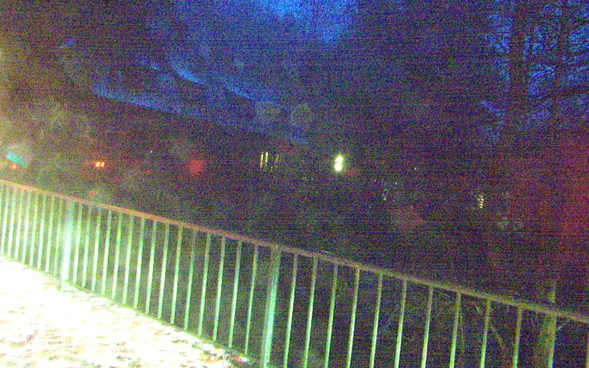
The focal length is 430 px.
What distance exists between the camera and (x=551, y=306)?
9.06 m

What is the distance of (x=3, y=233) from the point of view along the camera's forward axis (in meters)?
10.1

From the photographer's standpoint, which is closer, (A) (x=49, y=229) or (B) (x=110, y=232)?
(A) (x=49, y=229)

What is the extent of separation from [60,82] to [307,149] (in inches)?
738

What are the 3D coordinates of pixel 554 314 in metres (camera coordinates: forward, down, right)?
(9.11, 2.49, 5.12)

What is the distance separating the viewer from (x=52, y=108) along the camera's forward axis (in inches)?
354

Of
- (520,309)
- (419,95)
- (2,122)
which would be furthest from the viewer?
(2,122)

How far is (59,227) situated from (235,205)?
4941 mm

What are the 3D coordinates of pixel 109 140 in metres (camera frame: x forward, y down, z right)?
(14.46, -1.48, -6.54)

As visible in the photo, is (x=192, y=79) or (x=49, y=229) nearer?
(x=49, y=229)

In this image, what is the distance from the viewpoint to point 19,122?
1294cm

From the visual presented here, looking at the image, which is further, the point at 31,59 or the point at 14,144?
the point at 14,144

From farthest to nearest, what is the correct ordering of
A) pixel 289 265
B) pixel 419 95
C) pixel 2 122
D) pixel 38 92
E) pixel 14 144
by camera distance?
pixel 289 265, pixel 2 122, pixel 14 144, pixel 38 92, pixel 419 95

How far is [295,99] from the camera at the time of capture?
21.0 meters

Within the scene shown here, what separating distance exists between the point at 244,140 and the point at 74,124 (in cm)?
908

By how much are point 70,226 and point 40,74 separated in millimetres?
5473

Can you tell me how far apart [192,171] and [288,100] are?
1175cm

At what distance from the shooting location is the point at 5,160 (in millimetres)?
10481

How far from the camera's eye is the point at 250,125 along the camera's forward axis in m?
16.1

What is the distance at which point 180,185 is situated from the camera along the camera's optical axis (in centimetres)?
1354

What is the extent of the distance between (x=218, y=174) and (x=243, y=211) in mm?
1404

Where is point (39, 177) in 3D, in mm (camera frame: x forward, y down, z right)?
(12667, -187, -8010)

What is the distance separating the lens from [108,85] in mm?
16732
